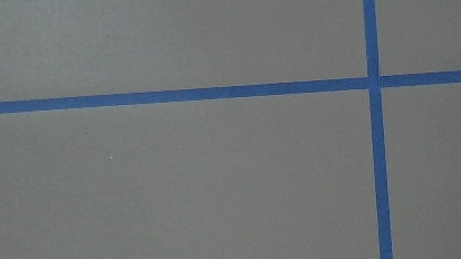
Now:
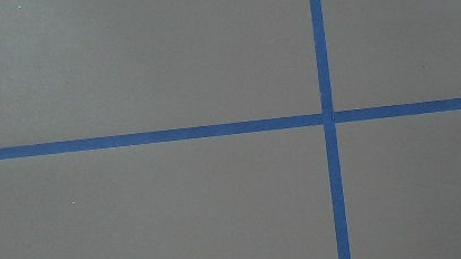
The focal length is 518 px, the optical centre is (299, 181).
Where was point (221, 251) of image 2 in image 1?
[258, 214]
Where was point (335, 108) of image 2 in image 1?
[381, 73]
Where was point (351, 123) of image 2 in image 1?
[397, 88]
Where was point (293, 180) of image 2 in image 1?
[334, 144]
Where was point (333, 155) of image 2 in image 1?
[377, 121]
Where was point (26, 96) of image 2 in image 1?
[66, 47]
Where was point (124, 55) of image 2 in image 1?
[166, 9]
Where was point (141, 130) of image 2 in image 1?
[181, 86]
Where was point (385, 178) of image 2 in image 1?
[430, 146]
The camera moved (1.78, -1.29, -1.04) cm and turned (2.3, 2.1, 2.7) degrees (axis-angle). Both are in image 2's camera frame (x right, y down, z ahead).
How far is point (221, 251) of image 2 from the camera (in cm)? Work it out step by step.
Match in image 1: (258, 214)
Lens distortion: small
Without the rotation = (258, 214) rotated by (-2.3, -2.1, -2.7) degrees = (241, 237)
Parallax in x = 241 − 221 = 20 px
Pixels from centre = 241 − 299 = -58 px
Depth = (focal length × move right − pixels from centre × move ahead) / parallax = (518 × 1.78 − (-58) × (-1.04)) / 20 = (922.04 − 60.32) / 20 = 861.72 / 20 = 43.1 cm
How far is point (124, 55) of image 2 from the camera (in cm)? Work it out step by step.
Match in image 1: (166, 9)
Lens distortion: small
Without the rotation = (166, 9) rotated by (-2.3, -2.1, -2.7) degrees = (140, 37)
Parallax in y = 37 − 55 = -18 px
Pixels from centre = 37 − 181 = -144 px
Depth = (focal length × move down − pixels from centre × move ahead) / parallax = (518 × (-1.29) − (-144) × (-1.04)) / (-18) = (-668.22 − 149.76) / (-18) = -817.98 / (-18) = 45.4 cm
